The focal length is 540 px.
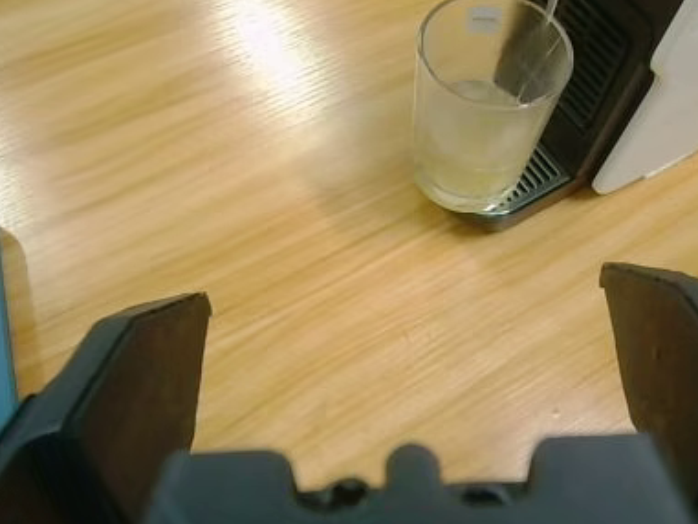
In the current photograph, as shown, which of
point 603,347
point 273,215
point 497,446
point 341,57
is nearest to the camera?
point 497,446

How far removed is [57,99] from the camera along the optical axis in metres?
0.387

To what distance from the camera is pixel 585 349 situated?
0.296 meters

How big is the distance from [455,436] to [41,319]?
0.759ft

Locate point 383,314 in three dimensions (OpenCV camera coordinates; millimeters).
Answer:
(20, 30, 307)

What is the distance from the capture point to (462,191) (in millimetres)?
301

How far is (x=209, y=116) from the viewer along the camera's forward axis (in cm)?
38.1

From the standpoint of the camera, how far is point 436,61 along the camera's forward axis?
0.957 feet

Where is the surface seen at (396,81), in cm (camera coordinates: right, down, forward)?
(3.4, -12.4, 39.8)

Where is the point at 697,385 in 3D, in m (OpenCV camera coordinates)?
(0.055, 0.019, 0.080)

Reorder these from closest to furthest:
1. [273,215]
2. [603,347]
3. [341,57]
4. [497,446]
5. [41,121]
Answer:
[497,446] < [603,347] < [273,215] < [41,121] < [341,57]

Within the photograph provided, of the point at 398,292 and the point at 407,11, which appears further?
the point at 407,11

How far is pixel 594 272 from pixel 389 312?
0.129m

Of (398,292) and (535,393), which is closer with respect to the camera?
(535,393)

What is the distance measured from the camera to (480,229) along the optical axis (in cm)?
33.6

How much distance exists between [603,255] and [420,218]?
0.116 metres

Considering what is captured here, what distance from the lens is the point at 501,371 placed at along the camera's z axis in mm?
290

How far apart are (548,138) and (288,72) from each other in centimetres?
18.4

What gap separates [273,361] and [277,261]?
6.3cm

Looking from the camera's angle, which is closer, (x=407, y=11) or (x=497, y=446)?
(x=497, y=446)

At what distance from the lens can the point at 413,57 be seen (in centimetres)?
41.0

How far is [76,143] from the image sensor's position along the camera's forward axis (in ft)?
1.209

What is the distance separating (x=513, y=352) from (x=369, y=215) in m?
0.121
